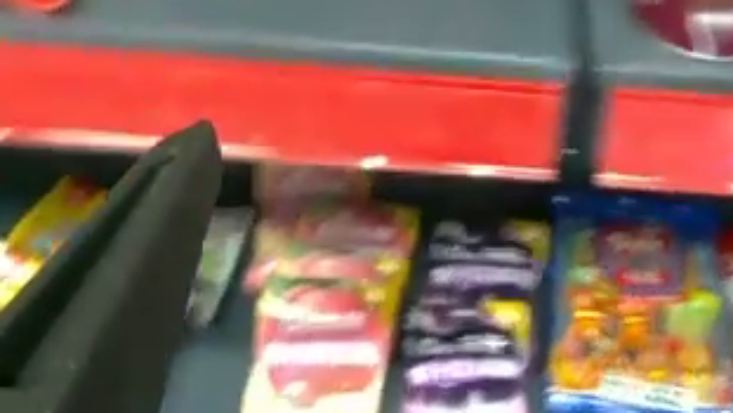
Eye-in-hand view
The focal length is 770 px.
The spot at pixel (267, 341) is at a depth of 67.2 cm.
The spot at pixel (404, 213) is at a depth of 77.2 cm.
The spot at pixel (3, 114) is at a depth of 33.2 cm.
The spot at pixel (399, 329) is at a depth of 69.5 cm.
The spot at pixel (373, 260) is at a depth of 72.5 cm.
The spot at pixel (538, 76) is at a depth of 28.7 cm.
